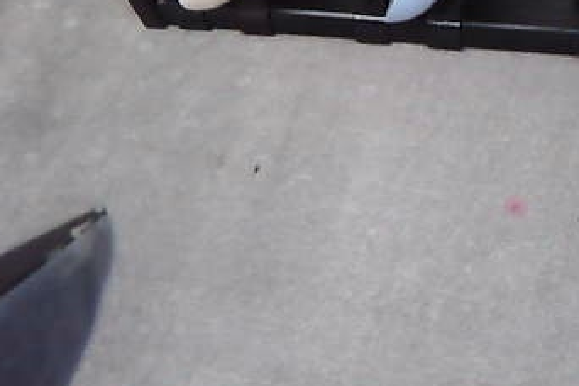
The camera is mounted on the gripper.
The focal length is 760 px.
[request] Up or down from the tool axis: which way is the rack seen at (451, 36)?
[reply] Go down.
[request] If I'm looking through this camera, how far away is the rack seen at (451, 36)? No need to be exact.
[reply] 0.49 metres, roughly.
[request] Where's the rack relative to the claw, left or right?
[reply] The answer is right.
